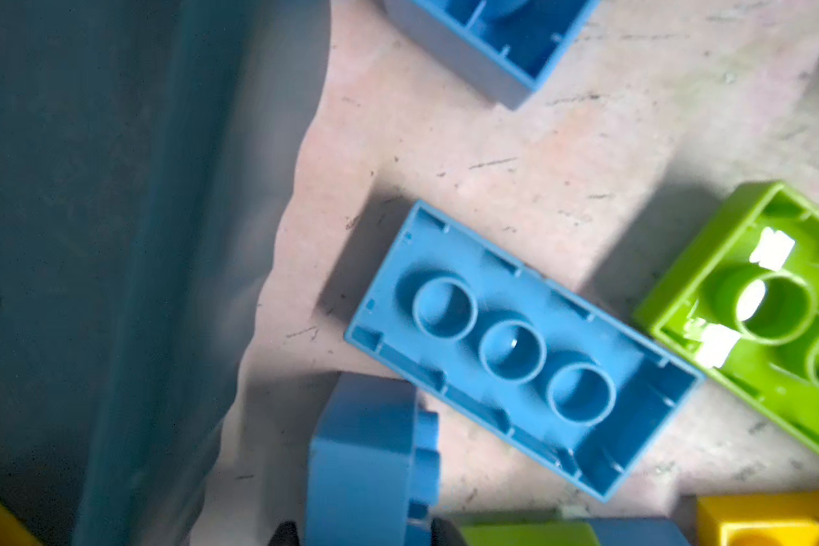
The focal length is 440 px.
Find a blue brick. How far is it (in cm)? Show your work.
Pixel: (464, 321)
Endpoints: (381, 266), (652, 437)
Span in pixels = sqrt((652 - 381)^2 + (437 - 266)^2) = 320 px
Physical span ≈ 6.3 cm
Distance from the camera = focal length * physical span / span in pixels = 440 * 6.3 / 320 = 8.7 cm
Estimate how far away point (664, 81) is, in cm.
8.6
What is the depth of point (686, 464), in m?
0.099
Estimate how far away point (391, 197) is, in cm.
9.8
